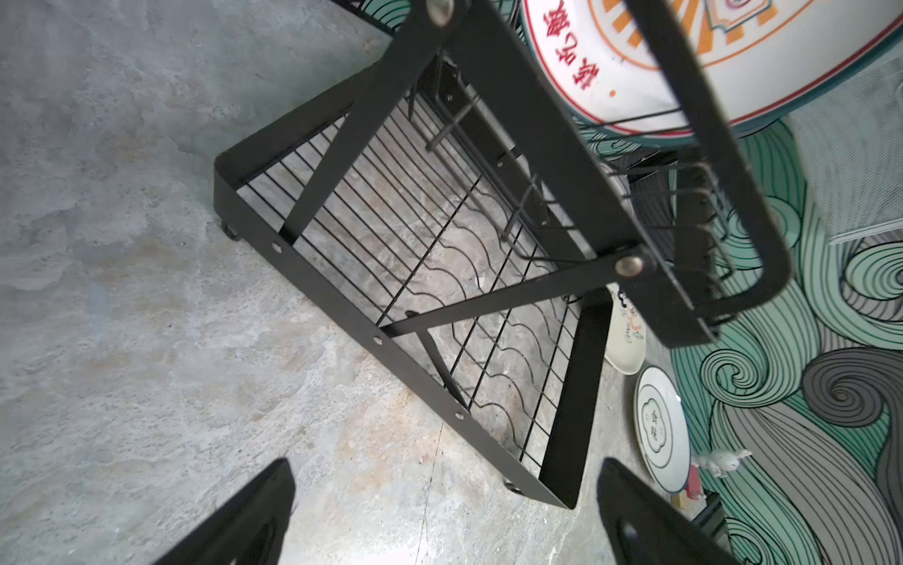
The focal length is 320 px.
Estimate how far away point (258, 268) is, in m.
0.26
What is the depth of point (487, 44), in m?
0.09
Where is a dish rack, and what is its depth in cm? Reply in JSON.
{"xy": [428, 198], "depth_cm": 38.2}
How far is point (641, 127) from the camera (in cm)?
21.8
